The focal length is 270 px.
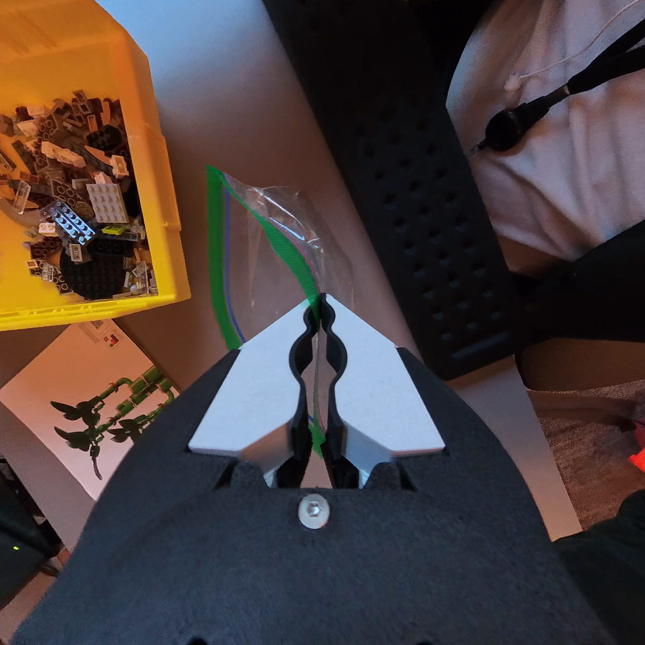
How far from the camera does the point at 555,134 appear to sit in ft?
0.728

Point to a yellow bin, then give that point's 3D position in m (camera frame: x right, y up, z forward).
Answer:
[150,139], at (-0.141, 0.149, 0.221)

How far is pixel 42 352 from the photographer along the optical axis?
0.987ft

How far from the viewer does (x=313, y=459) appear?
30.5 cm

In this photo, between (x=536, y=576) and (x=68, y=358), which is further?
(x=68, y=358)

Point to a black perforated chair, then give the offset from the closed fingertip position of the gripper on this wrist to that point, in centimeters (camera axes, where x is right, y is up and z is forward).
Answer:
(419, 174), offset (8.4, 11.3, 8.0)

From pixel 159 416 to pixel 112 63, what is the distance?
281 millimetres

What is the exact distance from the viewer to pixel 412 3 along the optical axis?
29.1 centimetres

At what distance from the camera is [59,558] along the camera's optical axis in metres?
0.350

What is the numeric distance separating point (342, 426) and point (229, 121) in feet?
0.974

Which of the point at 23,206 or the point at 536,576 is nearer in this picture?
the point at 536,576

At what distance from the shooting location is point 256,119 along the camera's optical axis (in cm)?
25.2

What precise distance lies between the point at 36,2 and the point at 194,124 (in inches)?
4.19

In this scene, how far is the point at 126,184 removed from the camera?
0.244 meters

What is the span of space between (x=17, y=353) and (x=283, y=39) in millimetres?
420

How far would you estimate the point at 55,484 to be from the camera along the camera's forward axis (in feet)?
1.078

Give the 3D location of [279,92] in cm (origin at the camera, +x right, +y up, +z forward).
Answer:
(-3.9, 21.0, 24.7)

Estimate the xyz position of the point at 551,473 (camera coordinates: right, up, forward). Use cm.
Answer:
(24.2, -16.0, 28.7)

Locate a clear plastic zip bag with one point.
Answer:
(279, 244)
